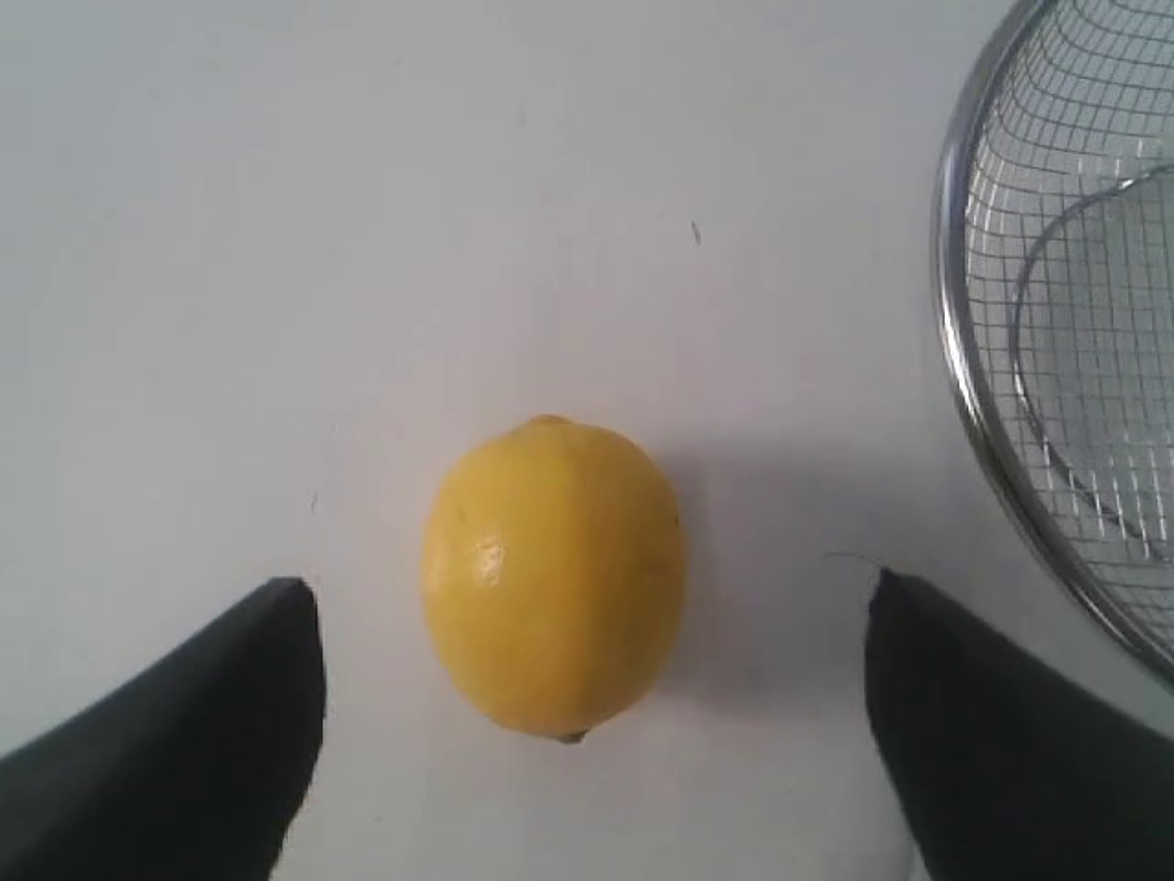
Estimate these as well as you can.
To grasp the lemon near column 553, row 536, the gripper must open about 5.6 cm.
